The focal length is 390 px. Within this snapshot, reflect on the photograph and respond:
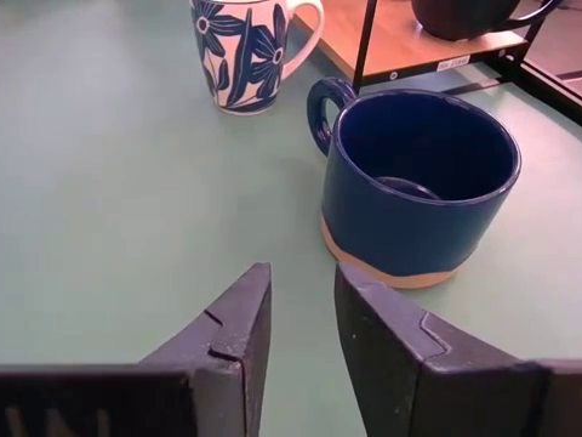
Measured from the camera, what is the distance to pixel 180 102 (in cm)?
38.8

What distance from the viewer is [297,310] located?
244 mm

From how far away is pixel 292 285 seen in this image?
0.26m

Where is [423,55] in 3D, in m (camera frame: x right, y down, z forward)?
(0.125, -0.154, 0.376)

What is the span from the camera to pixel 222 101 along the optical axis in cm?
36.0

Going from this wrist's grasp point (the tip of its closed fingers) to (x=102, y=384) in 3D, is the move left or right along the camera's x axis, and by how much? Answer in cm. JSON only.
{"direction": "left", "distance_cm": 2.2}

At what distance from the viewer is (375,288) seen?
0.293 feet

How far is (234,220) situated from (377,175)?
0.378 ft

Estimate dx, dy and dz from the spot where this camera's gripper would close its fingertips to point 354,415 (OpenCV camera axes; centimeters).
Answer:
(2.7, 8.4, 9.6)

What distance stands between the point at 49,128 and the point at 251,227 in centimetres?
22.5

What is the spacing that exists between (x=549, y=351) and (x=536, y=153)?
19.5cm

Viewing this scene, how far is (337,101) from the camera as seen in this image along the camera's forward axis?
0.934 feet

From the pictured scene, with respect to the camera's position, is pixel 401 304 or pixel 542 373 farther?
pixel 401 304

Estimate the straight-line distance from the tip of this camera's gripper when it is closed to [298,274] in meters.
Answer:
0.15

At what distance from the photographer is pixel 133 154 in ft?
1.09

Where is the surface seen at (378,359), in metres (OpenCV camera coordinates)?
(0.017, 0.027, 0.077)

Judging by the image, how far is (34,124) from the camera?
0.36 m

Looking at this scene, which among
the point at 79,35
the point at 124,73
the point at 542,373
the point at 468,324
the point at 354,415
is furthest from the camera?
the point at 79,35

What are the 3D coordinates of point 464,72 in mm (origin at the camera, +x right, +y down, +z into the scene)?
(197, -165, 452)

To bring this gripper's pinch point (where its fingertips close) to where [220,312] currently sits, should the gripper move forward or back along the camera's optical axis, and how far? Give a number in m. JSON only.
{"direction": "back", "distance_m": 0.035}

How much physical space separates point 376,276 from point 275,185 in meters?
0.11

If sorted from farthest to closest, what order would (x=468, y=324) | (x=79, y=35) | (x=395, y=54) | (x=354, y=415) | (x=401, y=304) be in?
(x=79, y=35) → (x=395, y=54) → (x=468, y=324) → (x=354, y=415) → (x=401, y=304)

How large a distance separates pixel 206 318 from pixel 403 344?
35 millimetres

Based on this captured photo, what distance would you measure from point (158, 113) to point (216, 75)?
7.6cm

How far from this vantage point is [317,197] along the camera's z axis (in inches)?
12.18

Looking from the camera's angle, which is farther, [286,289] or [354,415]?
[286,289]

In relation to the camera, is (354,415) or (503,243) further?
(503,243)
